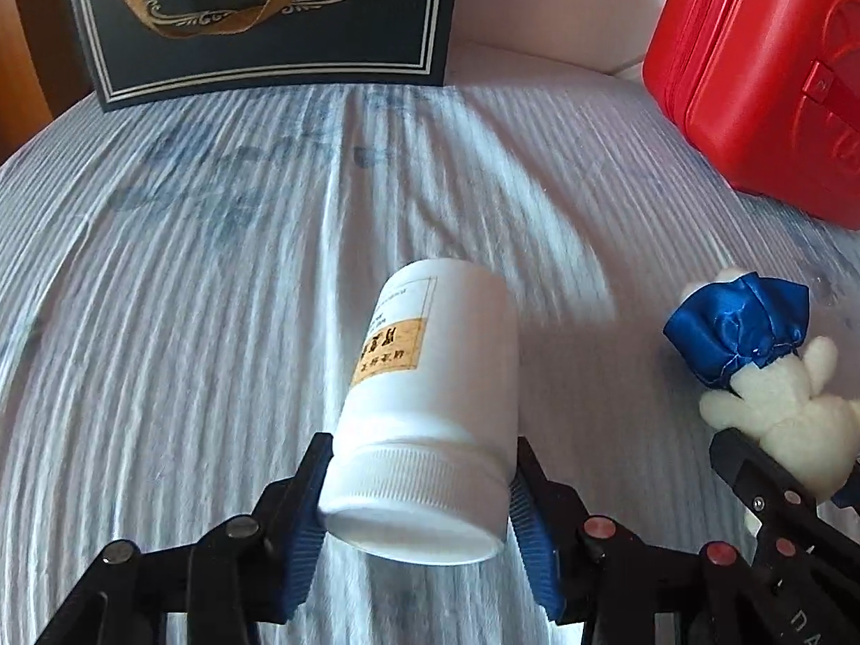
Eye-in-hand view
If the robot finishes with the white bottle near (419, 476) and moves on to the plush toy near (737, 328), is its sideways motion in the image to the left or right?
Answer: right
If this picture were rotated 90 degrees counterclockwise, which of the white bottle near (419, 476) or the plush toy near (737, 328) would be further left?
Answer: the plush toy
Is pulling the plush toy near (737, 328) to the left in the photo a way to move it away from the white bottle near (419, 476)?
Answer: no
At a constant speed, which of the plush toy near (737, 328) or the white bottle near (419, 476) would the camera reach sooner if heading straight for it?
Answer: the white bottle
